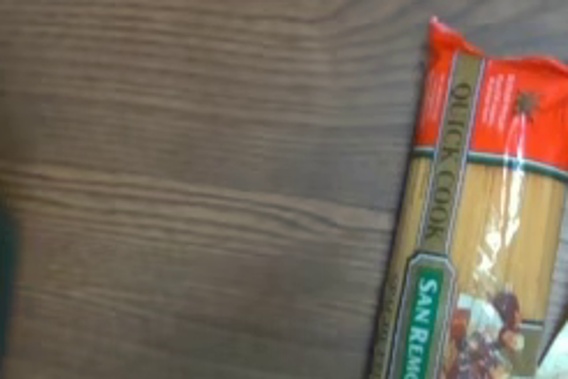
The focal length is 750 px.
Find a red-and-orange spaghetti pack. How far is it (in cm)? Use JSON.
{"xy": [458, 340], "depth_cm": 37.1}
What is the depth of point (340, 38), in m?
0.412
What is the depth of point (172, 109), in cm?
42.3
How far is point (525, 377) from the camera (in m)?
0.378
